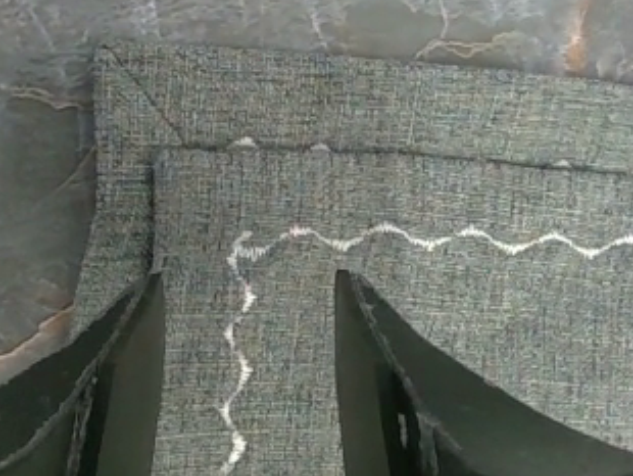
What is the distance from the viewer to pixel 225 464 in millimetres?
178

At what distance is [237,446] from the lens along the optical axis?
179 mm

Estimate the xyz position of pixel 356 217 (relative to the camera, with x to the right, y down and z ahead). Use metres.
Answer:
(0.009, -0.005, 0.183)

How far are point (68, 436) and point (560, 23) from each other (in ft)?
0.536

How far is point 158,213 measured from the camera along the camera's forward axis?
0.166 metres

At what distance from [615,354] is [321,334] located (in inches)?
3.20

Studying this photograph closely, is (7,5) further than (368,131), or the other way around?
(368,131)

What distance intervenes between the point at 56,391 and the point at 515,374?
0.138 metres

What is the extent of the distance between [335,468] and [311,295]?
4.1cm

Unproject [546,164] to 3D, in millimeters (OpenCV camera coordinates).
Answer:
(56, -18, 199)

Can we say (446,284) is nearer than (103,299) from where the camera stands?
No

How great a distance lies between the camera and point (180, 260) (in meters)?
0.169

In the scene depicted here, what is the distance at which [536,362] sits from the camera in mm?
205

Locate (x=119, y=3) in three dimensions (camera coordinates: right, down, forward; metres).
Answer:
(-0.041, -0.048, 0.160)

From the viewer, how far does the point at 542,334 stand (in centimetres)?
20.5

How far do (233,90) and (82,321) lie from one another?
0.190ft

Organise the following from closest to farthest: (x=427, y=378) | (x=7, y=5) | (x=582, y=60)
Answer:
(x=427, y=378), (x=7, y=5), (x=582, y=60)

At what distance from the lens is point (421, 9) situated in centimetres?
18.4

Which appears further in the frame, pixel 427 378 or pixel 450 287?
pixel 450 287

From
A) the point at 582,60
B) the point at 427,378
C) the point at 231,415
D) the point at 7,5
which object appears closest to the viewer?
the point at 427,378

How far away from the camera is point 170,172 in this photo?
16.6cm

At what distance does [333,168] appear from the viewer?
17.9cm

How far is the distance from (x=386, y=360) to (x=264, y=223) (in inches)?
3.07
